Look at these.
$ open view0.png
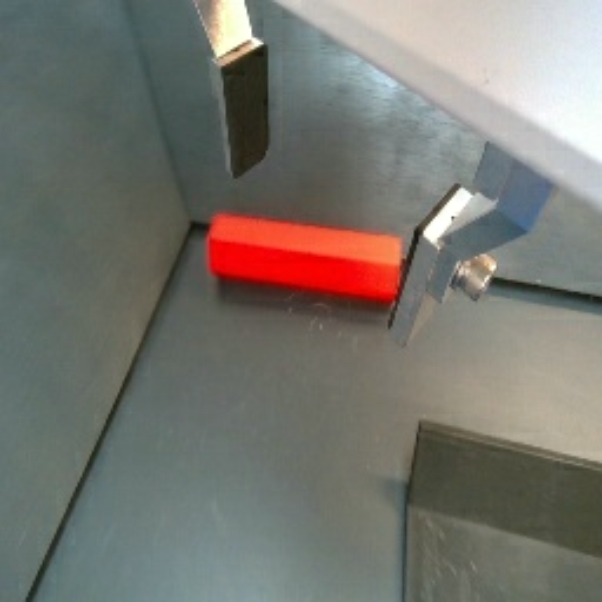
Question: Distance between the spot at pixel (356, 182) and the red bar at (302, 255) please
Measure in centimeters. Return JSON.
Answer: {"value_cm": 7.2}

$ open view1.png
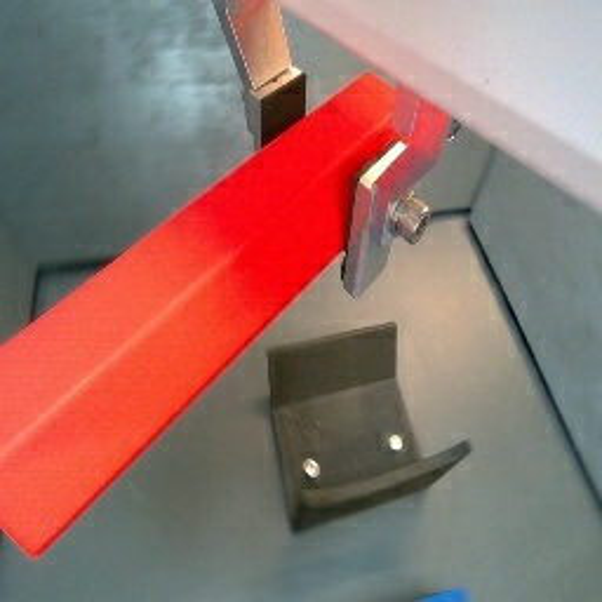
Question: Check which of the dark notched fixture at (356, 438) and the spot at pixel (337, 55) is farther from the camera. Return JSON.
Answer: {"value": "spot at pixel (337, 55)"}

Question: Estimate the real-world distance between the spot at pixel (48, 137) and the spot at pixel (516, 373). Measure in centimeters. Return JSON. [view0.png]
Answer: {"value_cm": 35.9}

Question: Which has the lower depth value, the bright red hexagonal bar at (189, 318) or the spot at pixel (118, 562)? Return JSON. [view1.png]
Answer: {"value": "bright red hexagonal bar at (189, 318)"}

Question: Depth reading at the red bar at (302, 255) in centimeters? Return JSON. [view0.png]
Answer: {"value_cm": 28.1}

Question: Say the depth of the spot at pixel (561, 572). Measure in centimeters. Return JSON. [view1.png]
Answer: {"value_cm": 29.3}

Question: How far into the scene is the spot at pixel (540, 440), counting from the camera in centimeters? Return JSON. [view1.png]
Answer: {"value_cm": 34.0}

